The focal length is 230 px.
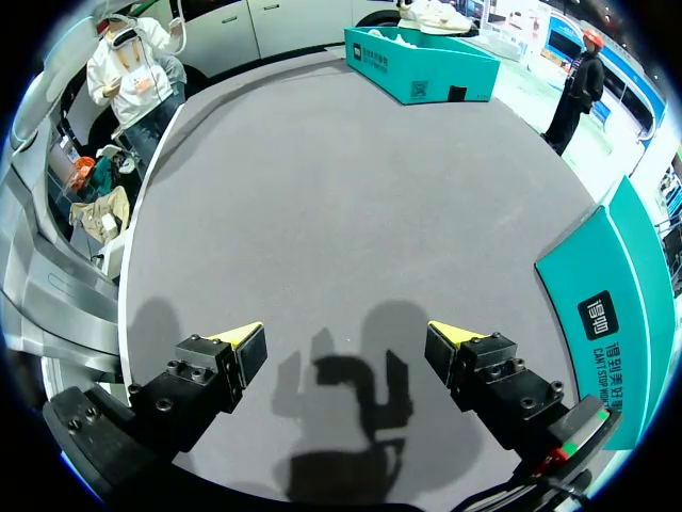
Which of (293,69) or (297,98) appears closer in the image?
(297,98)

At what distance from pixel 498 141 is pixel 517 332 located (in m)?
0.372

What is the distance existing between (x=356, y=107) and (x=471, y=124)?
0.250m

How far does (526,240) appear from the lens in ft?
0.808

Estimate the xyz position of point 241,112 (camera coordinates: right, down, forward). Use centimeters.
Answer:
(-26.4, -33.6, 45.6)

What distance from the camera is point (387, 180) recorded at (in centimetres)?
30.5

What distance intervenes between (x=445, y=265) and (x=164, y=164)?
62.0 cm

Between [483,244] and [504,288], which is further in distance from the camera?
[483,244]

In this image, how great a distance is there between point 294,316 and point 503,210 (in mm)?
316

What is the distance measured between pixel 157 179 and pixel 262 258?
39.3 cm

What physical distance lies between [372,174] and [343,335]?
0.719ft

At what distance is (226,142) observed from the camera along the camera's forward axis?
1.286 feet

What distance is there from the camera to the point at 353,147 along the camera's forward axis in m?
0.344

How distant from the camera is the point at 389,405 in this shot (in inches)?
6.93

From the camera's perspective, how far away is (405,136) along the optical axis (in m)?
0.355

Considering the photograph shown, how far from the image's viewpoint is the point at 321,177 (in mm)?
316

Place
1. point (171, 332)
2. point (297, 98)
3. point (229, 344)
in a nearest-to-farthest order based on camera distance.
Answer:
point (229, 344)
point (171, 332)
point (297, 98)

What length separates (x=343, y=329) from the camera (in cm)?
21.7

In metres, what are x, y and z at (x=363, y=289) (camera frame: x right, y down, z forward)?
(0.019, 0.046, 0.235)

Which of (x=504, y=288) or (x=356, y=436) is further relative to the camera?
(x=504, y=288)

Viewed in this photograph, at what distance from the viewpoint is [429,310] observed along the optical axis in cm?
21.9

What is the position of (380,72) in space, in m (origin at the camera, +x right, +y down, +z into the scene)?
(0.084, -0.415, 0.420)

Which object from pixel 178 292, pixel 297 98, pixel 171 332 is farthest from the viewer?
pixel 297 98
